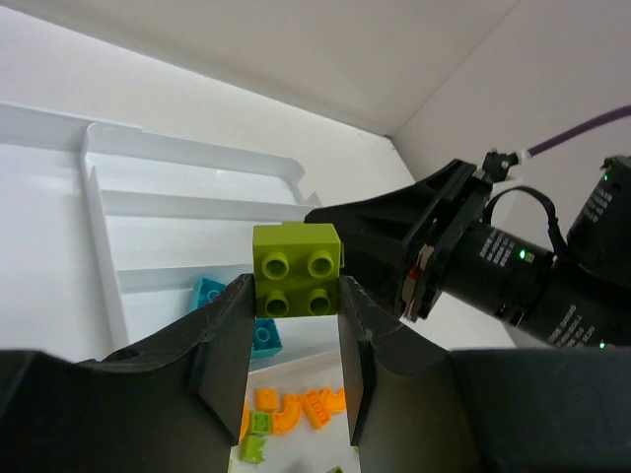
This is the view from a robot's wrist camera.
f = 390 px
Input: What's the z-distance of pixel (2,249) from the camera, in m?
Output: 0.283
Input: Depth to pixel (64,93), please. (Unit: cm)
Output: 40.7
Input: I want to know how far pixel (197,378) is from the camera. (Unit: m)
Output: 0.072
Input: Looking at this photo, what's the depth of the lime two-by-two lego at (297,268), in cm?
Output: 14.1
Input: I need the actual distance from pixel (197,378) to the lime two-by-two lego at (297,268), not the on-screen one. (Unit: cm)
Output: 7.3
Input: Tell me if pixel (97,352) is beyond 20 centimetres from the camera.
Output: Yep
